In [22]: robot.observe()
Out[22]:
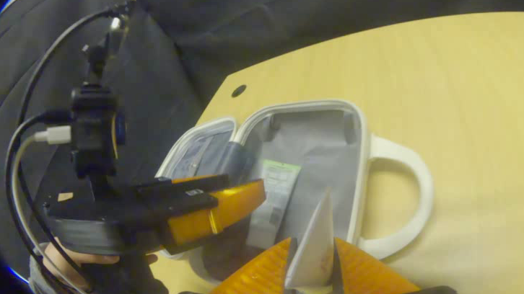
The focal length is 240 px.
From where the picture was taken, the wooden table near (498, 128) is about 17.2 centimeters away.
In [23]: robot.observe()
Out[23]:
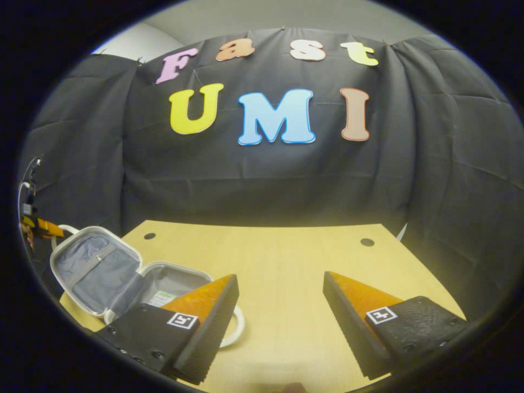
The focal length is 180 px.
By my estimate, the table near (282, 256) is 46.9 centimeters from the camera.
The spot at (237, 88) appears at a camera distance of 64.5 centimeters.
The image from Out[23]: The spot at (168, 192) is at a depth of 81.8 centimeters.
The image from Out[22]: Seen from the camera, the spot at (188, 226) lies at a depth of 17.3 centimeters.
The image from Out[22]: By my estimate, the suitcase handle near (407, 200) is 21.6 centimeters from the camera.
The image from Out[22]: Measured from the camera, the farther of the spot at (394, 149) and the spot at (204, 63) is the spot at (204, 63).
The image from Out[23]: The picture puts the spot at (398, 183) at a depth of 62.6 centimeters.
